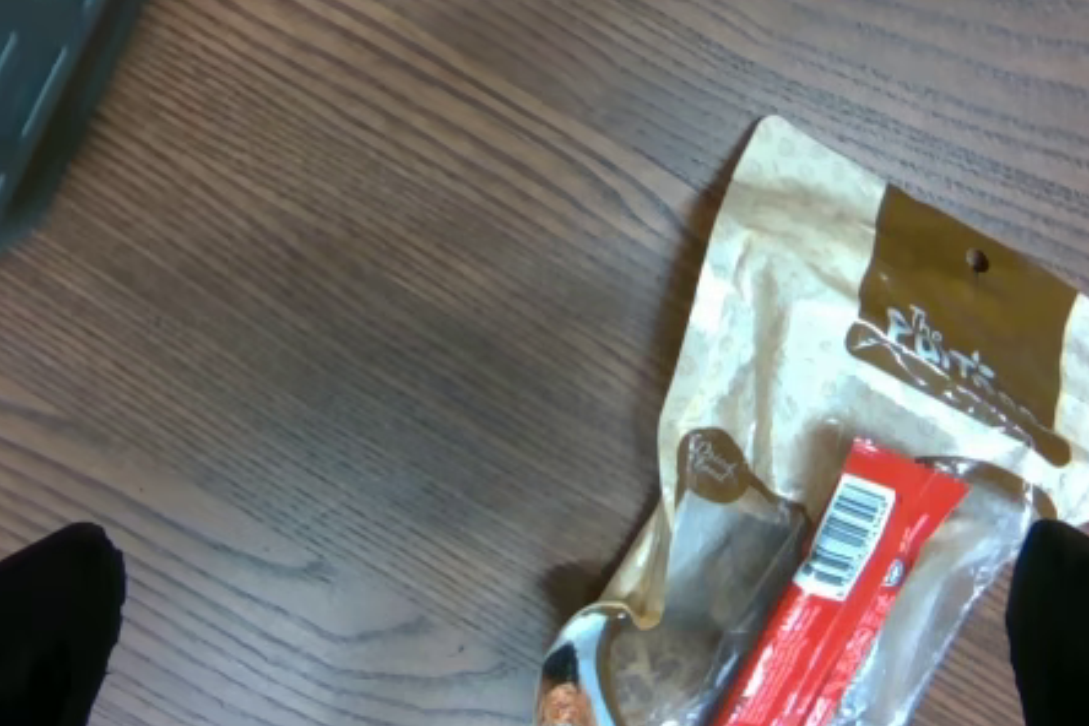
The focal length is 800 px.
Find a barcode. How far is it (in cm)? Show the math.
Pixel: (862, 504)
Endpoints: (820, 595), (872, 481)
Span in the image = sqrt((872 - 820)^2 + (595 - 481)^2) = 125 px
Physical span: about 3.3 cm
Distance = focal length * physical span / span in the image = 800 * 3.3 / 125 = 21.1 cm
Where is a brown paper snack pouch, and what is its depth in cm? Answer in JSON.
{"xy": [881, 332], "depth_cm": 21.2}
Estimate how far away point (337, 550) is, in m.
0.258
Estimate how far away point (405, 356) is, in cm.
25.1
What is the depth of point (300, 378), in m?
0.253
